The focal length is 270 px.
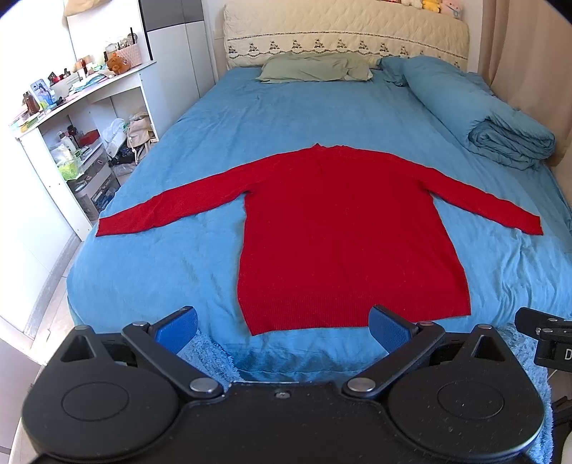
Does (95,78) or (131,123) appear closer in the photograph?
(95,78)

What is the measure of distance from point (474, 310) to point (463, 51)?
78.04 inches

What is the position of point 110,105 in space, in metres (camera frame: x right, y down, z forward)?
(-0.933, -0.744, 1.058)

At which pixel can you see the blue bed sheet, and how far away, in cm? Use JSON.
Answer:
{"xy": [286, 114], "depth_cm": 95.9}

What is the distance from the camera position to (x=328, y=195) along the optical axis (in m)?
0.590

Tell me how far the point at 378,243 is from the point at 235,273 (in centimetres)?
27.0

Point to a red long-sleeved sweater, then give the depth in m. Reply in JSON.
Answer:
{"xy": [343, 231], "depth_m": 0.498}

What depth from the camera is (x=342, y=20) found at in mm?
1266

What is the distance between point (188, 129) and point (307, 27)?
47.74 inches

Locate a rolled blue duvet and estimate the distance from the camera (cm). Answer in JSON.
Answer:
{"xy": [493, 118], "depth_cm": 63.9}

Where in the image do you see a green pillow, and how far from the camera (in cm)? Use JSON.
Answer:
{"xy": [314, 67], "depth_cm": 127.0}

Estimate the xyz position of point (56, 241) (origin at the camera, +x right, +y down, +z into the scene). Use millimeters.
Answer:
(-1161, -11, 983)

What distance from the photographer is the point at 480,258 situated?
0.449 m

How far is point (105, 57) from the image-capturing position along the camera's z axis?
0.773 metres

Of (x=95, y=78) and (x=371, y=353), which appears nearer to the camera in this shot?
(x=371, y=353)

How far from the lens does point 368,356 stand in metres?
0.356

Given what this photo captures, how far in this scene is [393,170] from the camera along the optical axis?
666 mm

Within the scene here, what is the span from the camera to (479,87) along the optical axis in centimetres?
74.5

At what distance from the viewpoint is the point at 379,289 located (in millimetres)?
418

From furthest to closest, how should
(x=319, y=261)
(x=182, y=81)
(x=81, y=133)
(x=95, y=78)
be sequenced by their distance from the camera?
(x=182, y=81) → (x=81, y=133) → (x=95, y=78) → (x=319, y=261)

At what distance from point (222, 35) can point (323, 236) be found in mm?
1851
